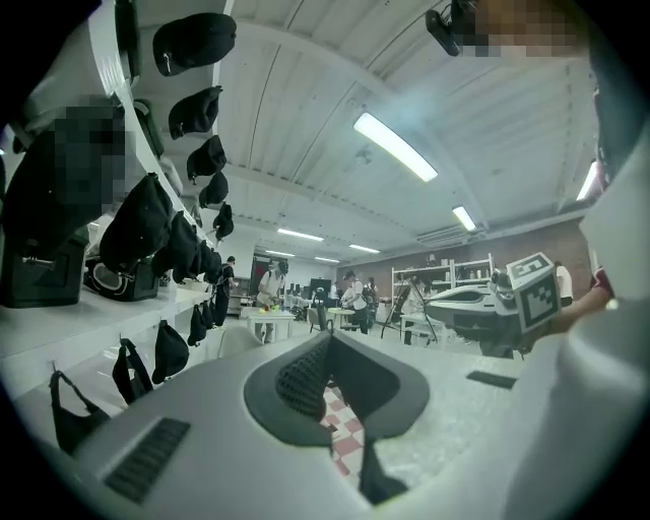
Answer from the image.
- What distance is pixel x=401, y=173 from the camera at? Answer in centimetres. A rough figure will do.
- 202 centimetres.
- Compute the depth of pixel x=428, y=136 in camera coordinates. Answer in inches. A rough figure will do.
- 48 inches.
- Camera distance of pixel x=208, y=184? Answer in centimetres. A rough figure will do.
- 71 centimetres.
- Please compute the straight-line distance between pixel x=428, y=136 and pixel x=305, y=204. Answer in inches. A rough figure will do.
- 97 inches.
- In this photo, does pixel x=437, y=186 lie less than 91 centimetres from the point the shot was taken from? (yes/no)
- No.
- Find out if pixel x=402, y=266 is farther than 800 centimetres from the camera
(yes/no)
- No.
